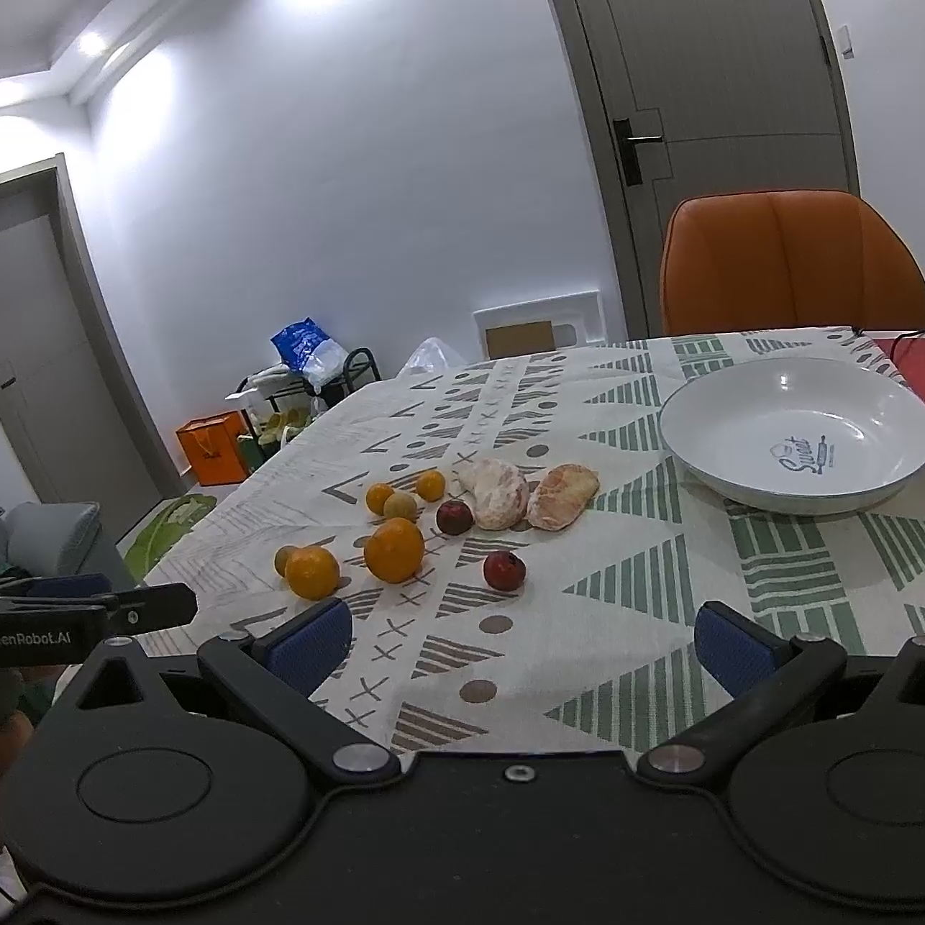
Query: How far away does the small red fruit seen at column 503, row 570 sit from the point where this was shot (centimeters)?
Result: 31.1 cm
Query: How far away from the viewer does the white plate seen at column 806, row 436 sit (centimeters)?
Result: 37.1 cm
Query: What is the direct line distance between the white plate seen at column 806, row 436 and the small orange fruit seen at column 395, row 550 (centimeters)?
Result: 31.1 cm
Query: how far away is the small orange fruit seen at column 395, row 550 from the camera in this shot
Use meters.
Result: 0.336 m
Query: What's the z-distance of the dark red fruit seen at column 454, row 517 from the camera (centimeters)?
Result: 37.7 cm
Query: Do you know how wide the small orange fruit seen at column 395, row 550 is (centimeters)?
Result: 4.2 cm
